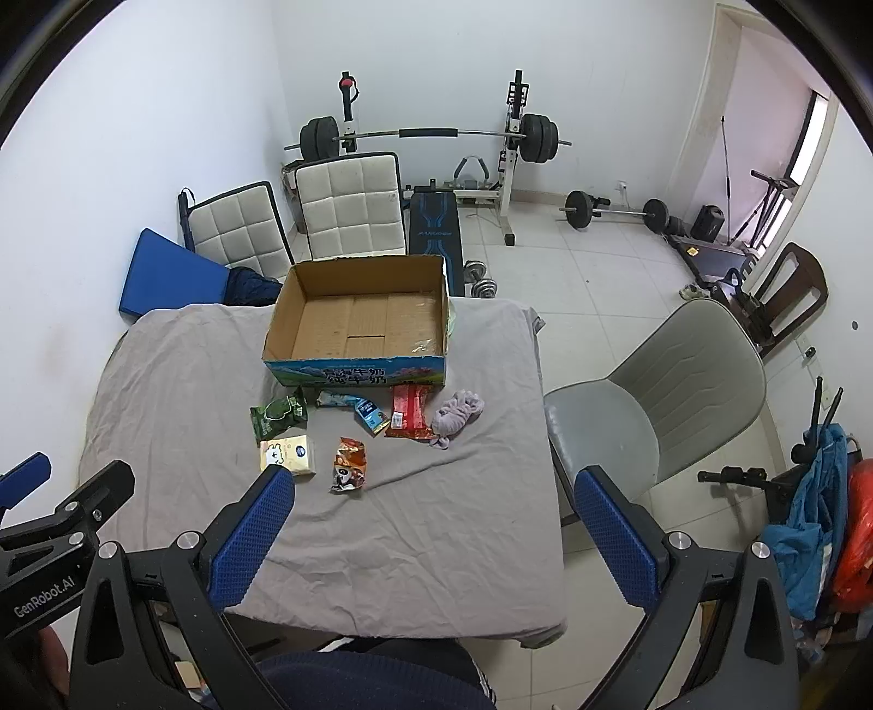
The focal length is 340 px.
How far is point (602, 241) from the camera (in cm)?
210.8
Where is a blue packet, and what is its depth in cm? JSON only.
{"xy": [358, 407], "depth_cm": 60.6}
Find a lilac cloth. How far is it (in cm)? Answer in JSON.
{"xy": [457, 416], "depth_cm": 58.2}
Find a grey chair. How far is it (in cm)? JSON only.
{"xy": [671, 394], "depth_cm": 80.6}
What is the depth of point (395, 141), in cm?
186.0
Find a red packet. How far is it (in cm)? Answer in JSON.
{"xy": [410, 418], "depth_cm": 58.9}
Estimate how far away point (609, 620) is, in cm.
88.8
